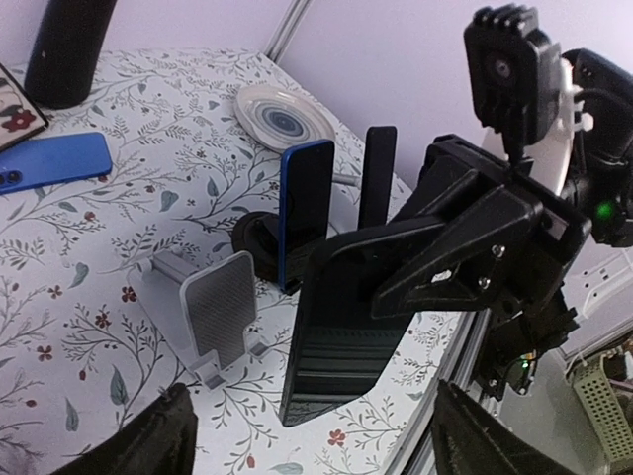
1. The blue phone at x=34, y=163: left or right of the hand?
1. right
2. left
2. left
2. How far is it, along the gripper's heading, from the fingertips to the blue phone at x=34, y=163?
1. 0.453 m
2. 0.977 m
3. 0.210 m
3. 0.210 m
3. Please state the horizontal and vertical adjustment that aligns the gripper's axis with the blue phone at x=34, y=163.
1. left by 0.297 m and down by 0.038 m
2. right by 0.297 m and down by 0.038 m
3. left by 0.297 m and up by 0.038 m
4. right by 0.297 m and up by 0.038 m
3. left by 0.297 m and up by 0.038 m
